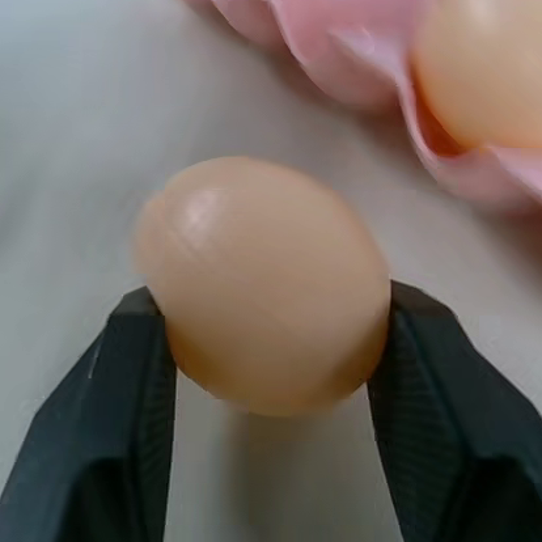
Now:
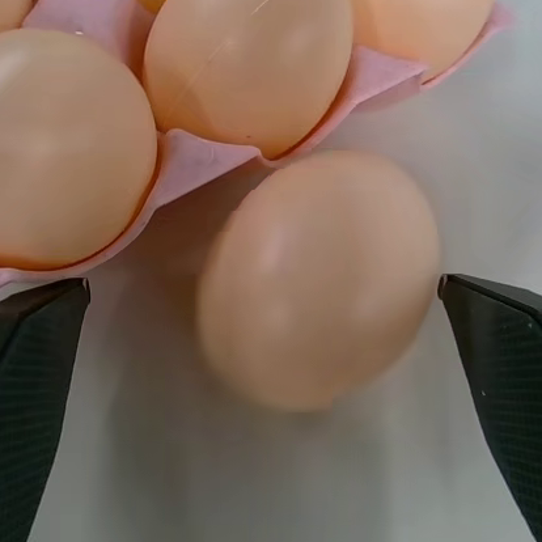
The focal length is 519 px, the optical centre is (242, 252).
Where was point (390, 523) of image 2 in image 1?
out of view
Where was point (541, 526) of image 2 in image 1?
on the gripper
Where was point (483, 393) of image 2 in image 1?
on the gripper
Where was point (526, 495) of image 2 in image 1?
on the gripper
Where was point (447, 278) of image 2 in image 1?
on the gripper
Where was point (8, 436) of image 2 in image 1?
on the gripper
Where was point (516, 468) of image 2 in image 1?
on the gripper
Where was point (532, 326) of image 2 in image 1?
on the gripper
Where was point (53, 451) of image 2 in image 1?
on the gripper
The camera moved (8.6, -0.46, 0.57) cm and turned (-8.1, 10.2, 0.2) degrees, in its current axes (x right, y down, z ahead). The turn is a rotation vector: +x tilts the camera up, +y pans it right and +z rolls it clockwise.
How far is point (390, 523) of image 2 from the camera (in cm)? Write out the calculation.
Match in image 1: out of view, so can't triangulate
Depth by eye ≈ 9.3 cm
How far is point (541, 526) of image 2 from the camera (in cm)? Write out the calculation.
Match in image 1: it moves with the camera, so can't triangulate
Depth by eye ≈ 6.9 cm
